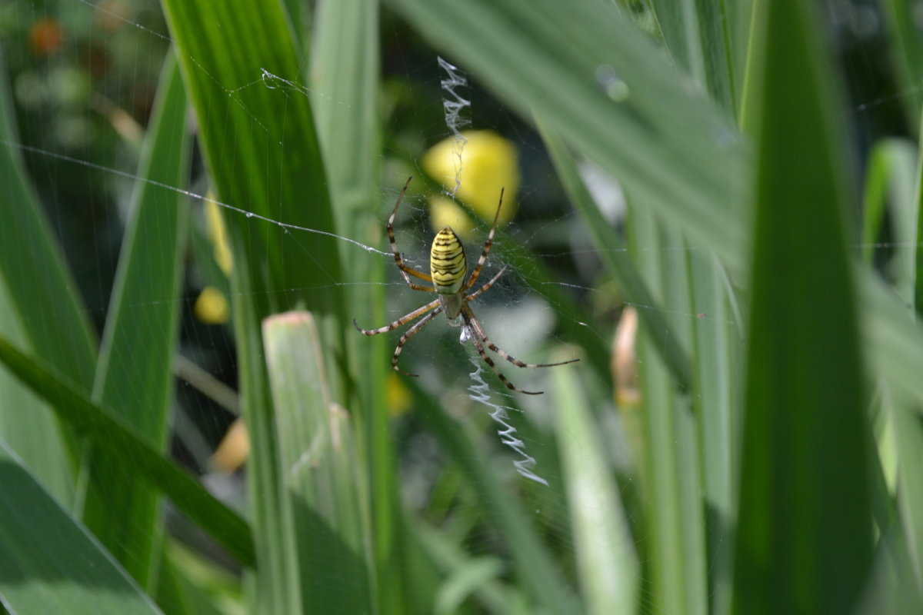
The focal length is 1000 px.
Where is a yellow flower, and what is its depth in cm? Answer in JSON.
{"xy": [472, 178], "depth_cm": 27.1}
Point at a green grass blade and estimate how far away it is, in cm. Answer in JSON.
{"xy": [142, 340], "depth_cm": 19.0}
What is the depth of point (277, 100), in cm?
16.0
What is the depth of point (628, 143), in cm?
13.0
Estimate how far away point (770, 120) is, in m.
0.10
